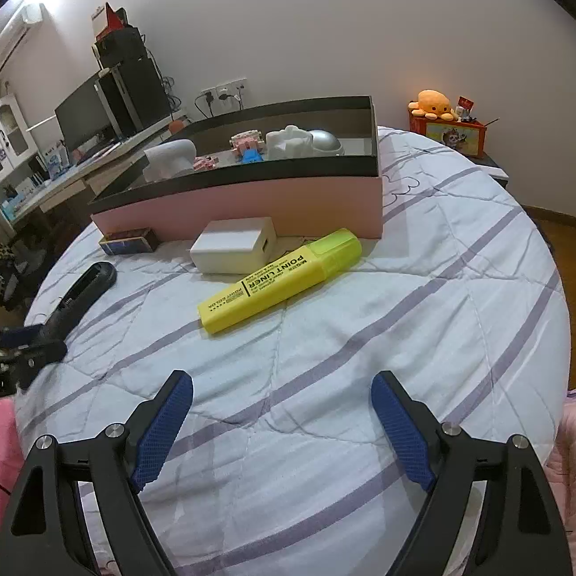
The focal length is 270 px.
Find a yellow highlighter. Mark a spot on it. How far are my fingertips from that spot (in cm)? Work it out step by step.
Where the fingertips would meet: at (282, 379), depth ≈ 12.9 cm
Yellow highlighter: at (321, 258), depth ≈ 15.2 cm
Forward = object depth - fingertip depth = 15.2 - 12.9 = 2.3 cm
Right of the fingertips ≈ 2.2 cm
Down from the fingertips ≈ -6.2 cm
Straight-line distance = sqrt(forward^2 + right^2 + down^2) = sqrt(2.3^2 + 2.2^2 + (-6.2)^2) = 7.0 cm
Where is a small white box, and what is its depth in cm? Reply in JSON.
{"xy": [230, 247], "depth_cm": 17.0}
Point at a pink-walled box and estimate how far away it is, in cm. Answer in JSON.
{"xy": [313, 195], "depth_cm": 16.2}
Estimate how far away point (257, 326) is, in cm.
14.9
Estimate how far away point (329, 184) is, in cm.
15.4
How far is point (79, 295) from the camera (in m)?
0.19
